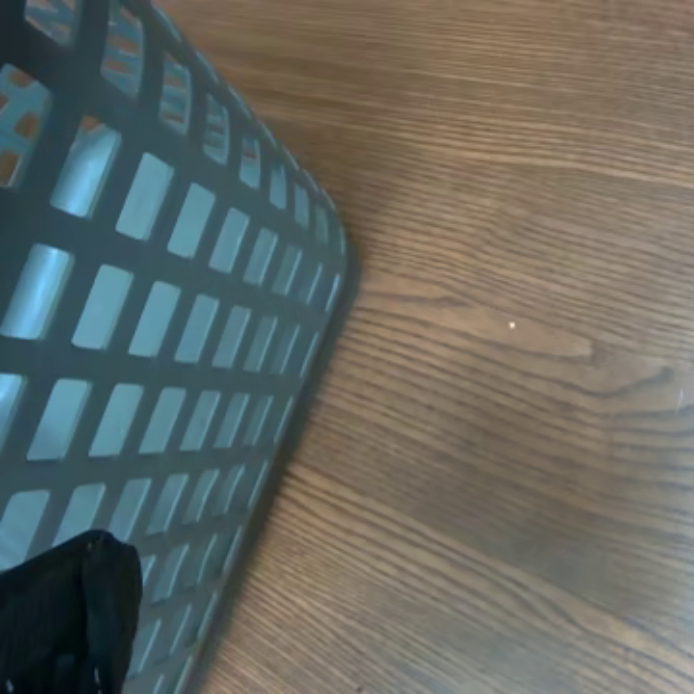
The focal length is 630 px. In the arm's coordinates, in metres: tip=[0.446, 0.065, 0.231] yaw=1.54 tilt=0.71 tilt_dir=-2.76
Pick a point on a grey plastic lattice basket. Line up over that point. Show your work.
Grey plastic lattice basket: pixel (83, 261)
Spot straight below the gripper: (576, 496)
Error right in the image ≈ -0.115 m
Error up in the image ≈ 0.071 m
Image right, in the arm's axes = (cos(yaw), sin(yaw)) = (cos(1.54), sin(1.54)) = (0.031, 1.000)
Image up, in the arm's axes = (-sin(yaw), cos(yaw)) = (-1.000, 0.031)
Move = error right × image right + error up × image up = -0.115 × (0.031, 1.000) + 0.071 × (-1.000, 0.031) = (-0.075, -0.113) m
New position = tip + move = (0.446, 0.065) + (-0.075, -0.113) = (0.371, -0.048) m
Distance to move = √((-0.075)² + (-0.113)²) = 0.136 m
Already lined up (within 0.02 m)? 0.136 ≥ 0.02, so no
